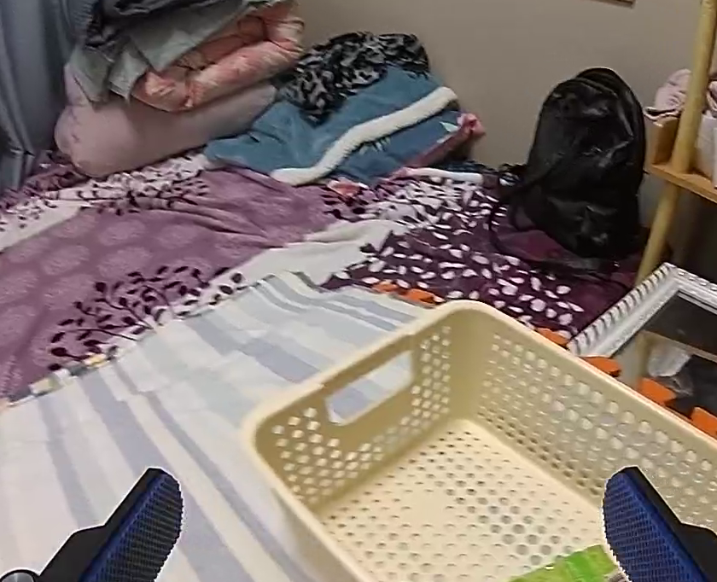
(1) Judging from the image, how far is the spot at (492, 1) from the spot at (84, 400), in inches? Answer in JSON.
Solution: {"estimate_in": 43}
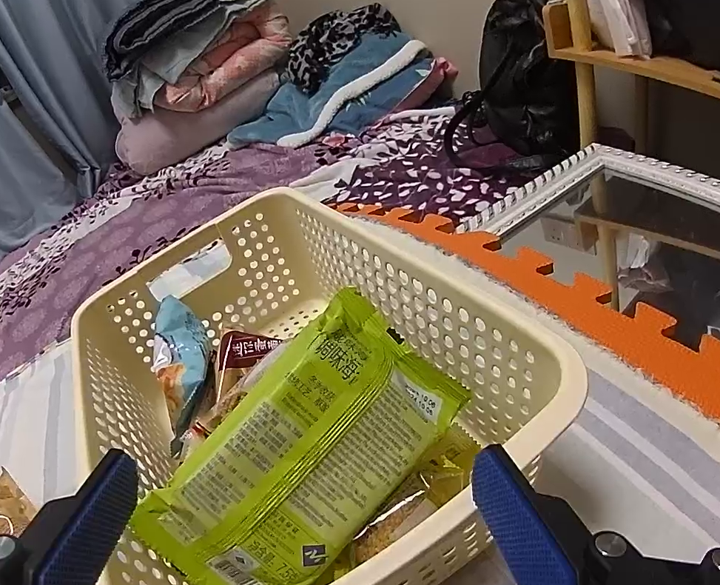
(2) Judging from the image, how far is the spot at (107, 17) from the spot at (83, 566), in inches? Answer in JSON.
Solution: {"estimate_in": 71}
